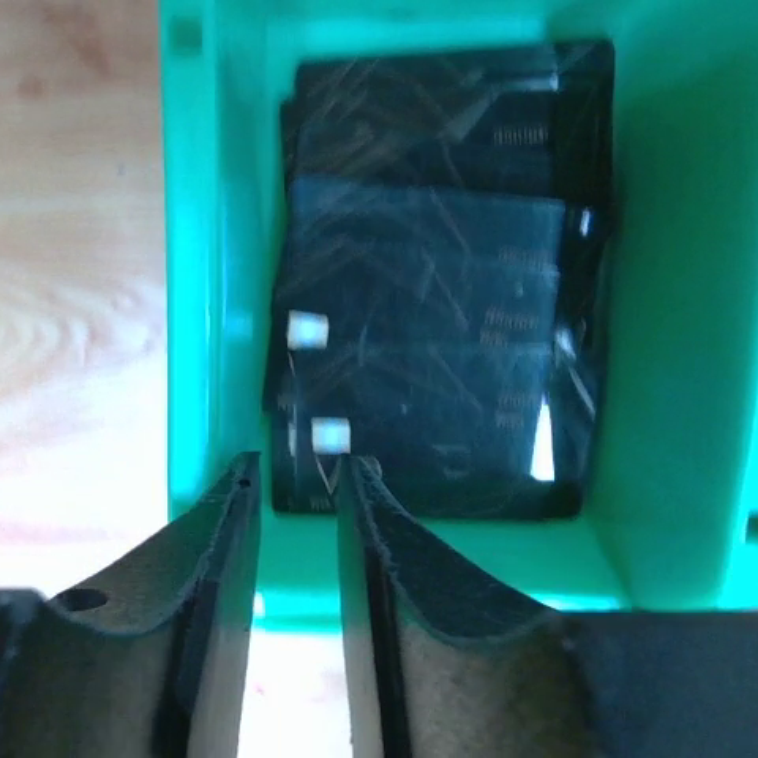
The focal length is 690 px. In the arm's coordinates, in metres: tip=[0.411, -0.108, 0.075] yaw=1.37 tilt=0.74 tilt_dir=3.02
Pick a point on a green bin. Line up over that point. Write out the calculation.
Green bin: pixel (735, 70)
Going straight down, the gripper lands at: (309, 420)
Error right in the image ≈ 0.084 m
Error up in the image ≈ 0.081 m
Image right, in the arm's axes = (cos(yaw), sin(yaw)) = (cos(1.37), sin(1.37)) = (0.199, 0.980)
Image up, in the arm's axes = (-sin(yaw), cos(yaw)) = (-0.980, 0.199)
Move = error right * image right + error up * image up = 0.084 * (0.199, 0.980) + 0.081 * (-0.980, 0.199) = (-0.063, 0.098) m
Target = tip + move = (0.411, -0.108) + (-0.063, 0.098) = (0.348, -0.010) m
Distance to move = sqrt((-0.063)^2 + 0.098^2) = 0.117 m
Lined up already (within 0.02 m)? 0.117 >= 0.02, so no
